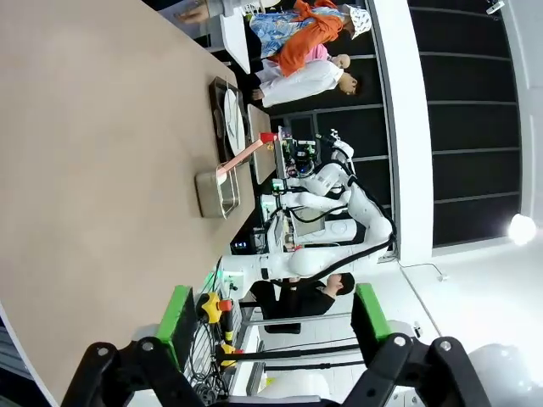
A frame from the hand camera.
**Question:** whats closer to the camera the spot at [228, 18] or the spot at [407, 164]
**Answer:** the spot at [228, 18]

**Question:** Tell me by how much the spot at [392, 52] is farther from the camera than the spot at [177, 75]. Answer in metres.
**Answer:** 3.44 m

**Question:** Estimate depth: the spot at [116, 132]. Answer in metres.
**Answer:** 0.39 m

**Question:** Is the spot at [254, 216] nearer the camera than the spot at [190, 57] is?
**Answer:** nope

